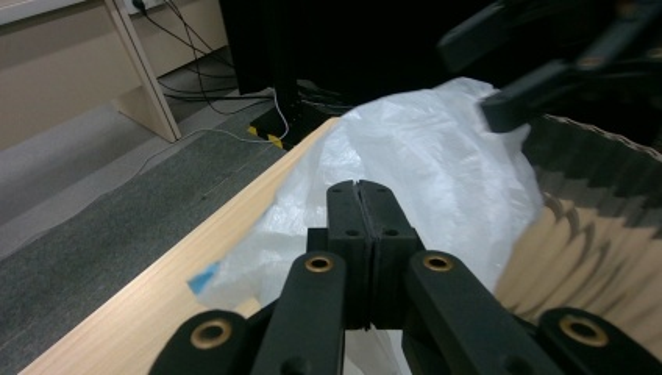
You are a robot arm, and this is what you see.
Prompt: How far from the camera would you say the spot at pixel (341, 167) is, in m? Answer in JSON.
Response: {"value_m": 0.167}

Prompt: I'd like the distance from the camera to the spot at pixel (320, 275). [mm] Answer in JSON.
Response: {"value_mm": 68}

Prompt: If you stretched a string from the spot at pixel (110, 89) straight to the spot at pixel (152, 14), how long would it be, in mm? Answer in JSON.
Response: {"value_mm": 348}

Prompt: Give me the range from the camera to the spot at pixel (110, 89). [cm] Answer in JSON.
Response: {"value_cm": 136.7}

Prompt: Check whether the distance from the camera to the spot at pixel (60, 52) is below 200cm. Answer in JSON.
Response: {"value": true}

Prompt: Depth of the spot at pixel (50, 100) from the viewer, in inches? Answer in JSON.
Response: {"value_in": 48.1}

